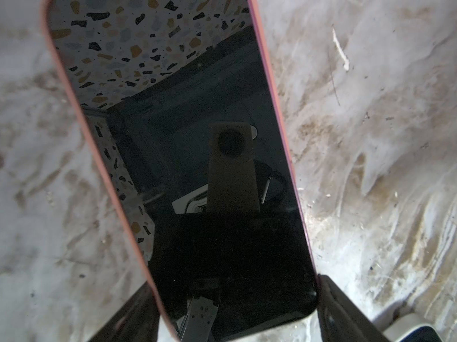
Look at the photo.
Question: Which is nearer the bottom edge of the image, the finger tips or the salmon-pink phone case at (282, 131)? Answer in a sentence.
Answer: The finger tips are closer to the bottom edge than the salmon-pink phone case at (282, 131).

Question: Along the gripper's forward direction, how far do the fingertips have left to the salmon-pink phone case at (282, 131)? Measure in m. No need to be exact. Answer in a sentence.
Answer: I'd say 0.03 m.

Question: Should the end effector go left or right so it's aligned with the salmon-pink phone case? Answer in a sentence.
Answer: That's right.

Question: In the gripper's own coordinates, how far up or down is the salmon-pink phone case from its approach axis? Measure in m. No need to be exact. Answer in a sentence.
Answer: I'd say 0.07 m up.

